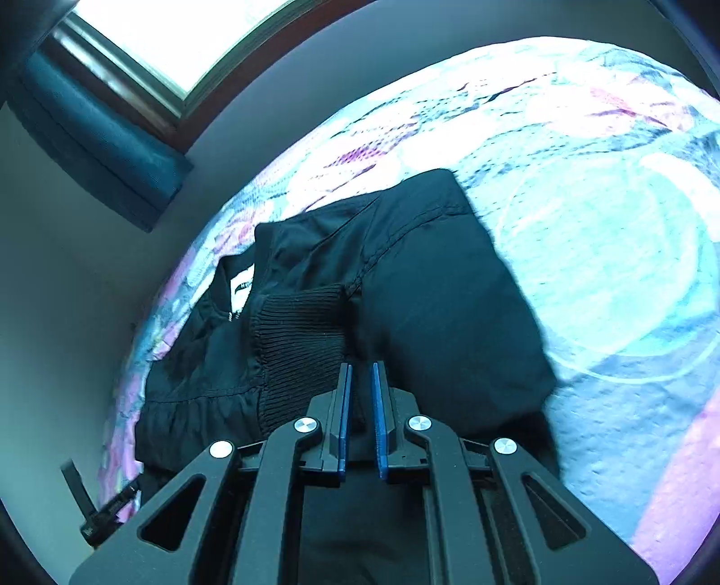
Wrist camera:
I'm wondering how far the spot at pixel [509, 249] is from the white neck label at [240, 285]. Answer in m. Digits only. 0.294
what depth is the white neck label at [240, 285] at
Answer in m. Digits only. 0.317
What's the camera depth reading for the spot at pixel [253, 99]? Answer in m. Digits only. 0.524
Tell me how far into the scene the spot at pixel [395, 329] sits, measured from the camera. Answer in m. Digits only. 0.143
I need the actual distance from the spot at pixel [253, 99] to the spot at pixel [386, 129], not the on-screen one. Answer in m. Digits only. 0.481
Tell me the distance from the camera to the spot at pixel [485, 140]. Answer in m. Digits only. 0.207
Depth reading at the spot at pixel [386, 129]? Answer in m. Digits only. 0.309
